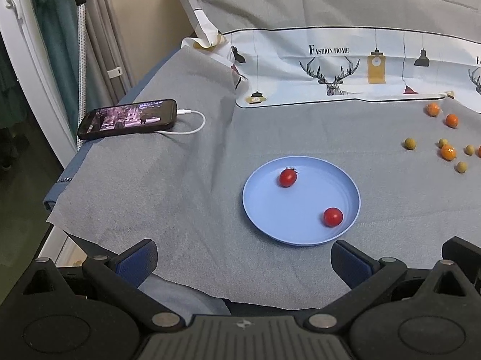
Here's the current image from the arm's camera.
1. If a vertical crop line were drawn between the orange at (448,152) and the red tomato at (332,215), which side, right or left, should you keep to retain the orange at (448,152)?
right
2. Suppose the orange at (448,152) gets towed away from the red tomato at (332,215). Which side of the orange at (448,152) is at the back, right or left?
left
